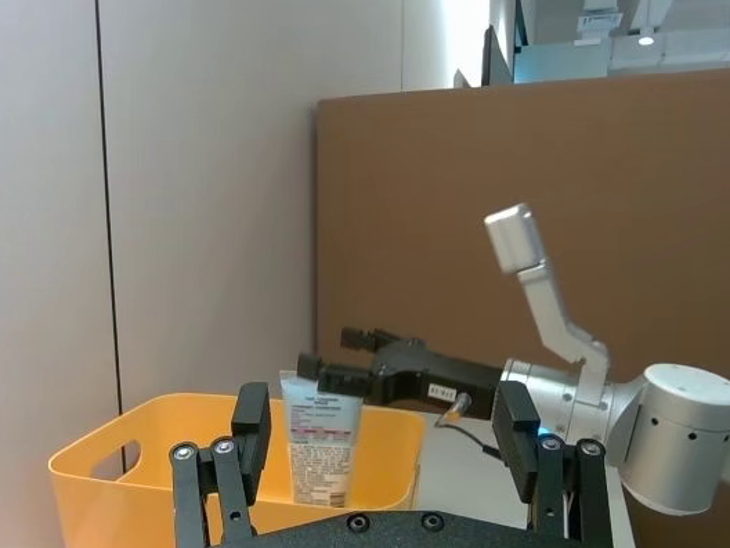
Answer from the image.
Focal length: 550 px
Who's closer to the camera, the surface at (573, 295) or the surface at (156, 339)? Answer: Going with the surface at (156, 339).
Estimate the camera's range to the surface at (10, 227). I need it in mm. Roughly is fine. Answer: The surface at (10, 227) sits about 433 mm away.
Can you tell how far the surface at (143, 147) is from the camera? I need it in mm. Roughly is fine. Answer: Depth: 566 mm.
